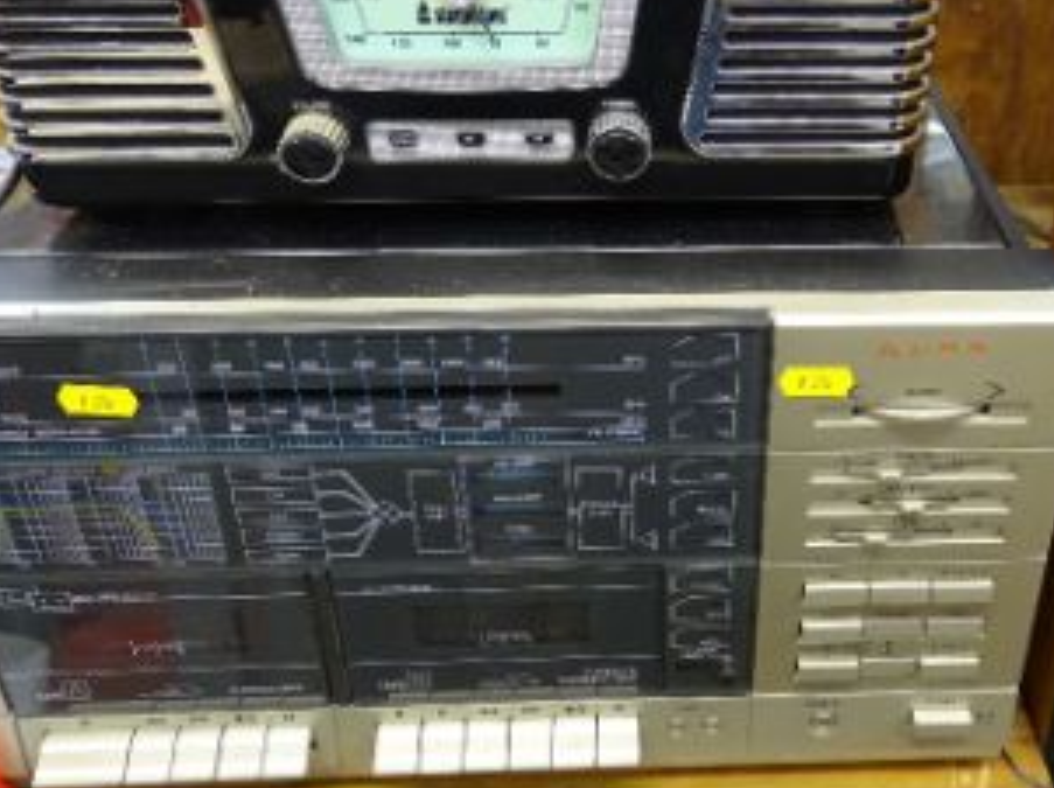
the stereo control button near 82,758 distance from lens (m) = 0.67
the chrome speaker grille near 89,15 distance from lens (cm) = 57
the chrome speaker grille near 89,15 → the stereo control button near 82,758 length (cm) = 30
